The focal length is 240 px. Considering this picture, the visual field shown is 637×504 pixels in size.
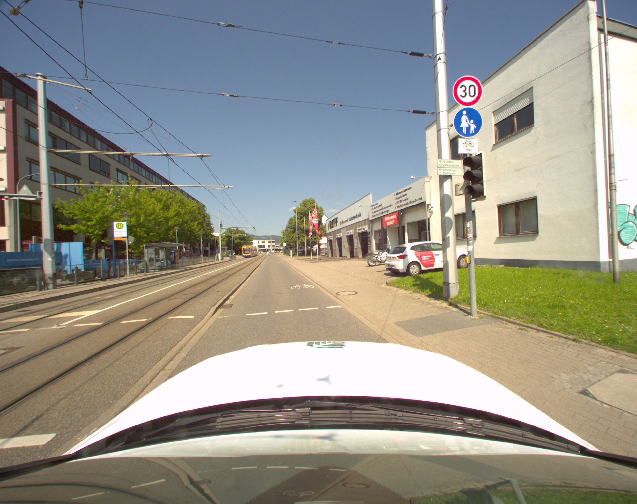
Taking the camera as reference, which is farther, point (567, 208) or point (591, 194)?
point (567, 208)

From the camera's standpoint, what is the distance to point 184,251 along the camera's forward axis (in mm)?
51298

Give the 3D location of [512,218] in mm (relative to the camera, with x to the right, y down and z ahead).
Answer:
(8488, -1421, 10658)

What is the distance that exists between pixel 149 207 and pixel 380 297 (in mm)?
36060

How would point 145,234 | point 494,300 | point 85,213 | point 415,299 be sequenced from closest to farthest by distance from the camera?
1. point 494,300
2. point 415,299
3. point 85,213
4. point 145,234

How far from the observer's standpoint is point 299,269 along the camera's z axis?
61.0 feet

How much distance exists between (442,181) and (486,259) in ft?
24.7

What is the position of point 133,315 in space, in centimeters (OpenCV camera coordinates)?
(-479, 160, 603)

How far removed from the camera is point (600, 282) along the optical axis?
18.7 feet

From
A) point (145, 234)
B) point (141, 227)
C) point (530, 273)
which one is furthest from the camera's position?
point (141, 227)

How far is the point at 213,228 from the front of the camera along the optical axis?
47.9m

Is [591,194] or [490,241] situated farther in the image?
[490,241]

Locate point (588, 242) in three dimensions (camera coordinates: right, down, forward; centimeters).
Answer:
(876, -27, 786)

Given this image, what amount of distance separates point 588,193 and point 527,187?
2.01 meters

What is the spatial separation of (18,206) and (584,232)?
38.9m

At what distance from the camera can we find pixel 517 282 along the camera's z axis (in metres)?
6.41

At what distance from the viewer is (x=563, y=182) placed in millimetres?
8467

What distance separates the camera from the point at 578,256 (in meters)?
8.14

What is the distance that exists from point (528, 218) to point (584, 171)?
2.47 meters

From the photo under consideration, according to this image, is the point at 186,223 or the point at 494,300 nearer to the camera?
the point at 494,300

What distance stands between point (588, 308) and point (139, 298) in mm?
11913

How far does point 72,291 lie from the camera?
9.44 metres

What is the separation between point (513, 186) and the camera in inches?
401
